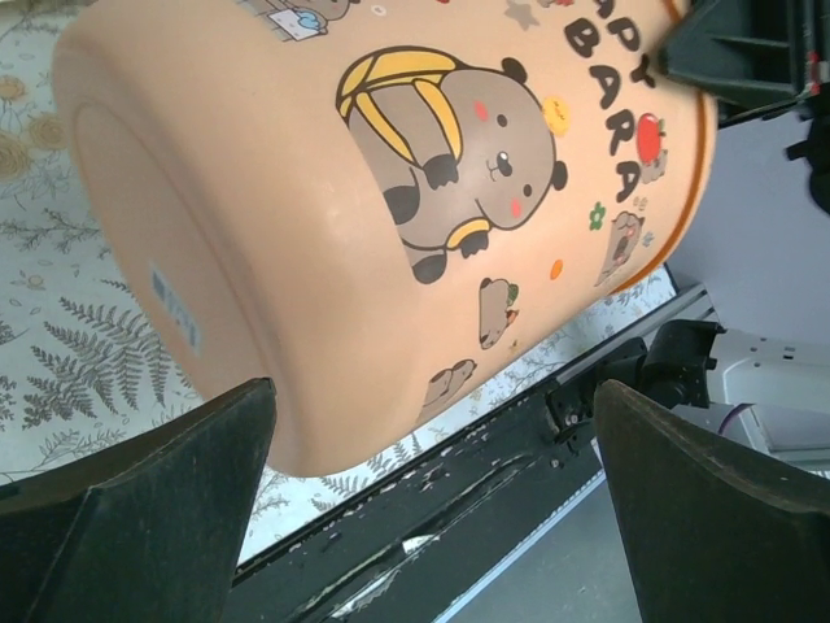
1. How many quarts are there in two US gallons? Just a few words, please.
Eight quarts
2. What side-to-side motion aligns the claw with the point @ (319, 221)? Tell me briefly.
About 3.3 centimeters left.
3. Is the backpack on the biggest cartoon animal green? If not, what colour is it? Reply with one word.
Yellow
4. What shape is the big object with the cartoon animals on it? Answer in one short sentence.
It is roughly cylindrical with a rounded bottom edge.
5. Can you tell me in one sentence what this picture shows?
A peach-coloured container decorated with cartoon capybaras is seen up close between dark gripper fingers, above a pale surface printed with ferns and flowers.
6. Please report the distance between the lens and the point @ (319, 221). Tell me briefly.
It's 15.5 centimeters away.
